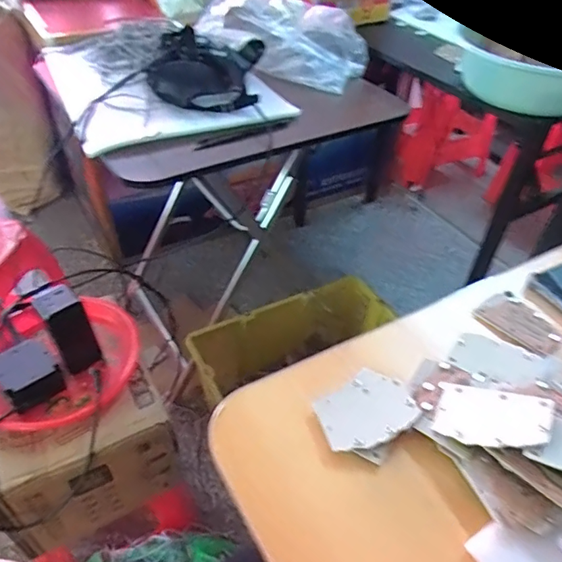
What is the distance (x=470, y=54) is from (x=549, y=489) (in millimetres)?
781

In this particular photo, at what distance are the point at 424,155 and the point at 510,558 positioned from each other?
1.734m

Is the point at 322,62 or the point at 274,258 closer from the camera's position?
the point at 322,62

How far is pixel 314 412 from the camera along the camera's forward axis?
16.97 inches

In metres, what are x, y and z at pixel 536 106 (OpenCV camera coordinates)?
(0.441, -0.302, 0.857)

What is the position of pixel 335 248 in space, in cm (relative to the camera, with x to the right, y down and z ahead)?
(20.2, -12.1, 184.7)

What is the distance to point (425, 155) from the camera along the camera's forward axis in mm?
1900

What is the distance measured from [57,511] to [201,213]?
1.060 m

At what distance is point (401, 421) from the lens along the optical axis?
1.386ft

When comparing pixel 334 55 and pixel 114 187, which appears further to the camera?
pixel 114 187

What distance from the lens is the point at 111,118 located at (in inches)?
33.39

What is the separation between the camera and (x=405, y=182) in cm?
198.6

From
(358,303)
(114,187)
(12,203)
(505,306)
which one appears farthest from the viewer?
(12,203)

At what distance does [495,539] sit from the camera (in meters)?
0.360

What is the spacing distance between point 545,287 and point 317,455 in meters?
0.335

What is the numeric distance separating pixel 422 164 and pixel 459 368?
159.5 centimetres

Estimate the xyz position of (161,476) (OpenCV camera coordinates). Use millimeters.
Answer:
(-189, 309, 786)

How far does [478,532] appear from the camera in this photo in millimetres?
367

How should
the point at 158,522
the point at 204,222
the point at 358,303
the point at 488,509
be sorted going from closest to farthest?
the point at 488,509, the point at 158,522, the point at 358,303, the point at 204,222

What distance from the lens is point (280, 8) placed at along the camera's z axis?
1.055m

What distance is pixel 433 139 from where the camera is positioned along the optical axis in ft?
6.096

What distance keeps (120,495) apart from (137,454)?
10.3 cm
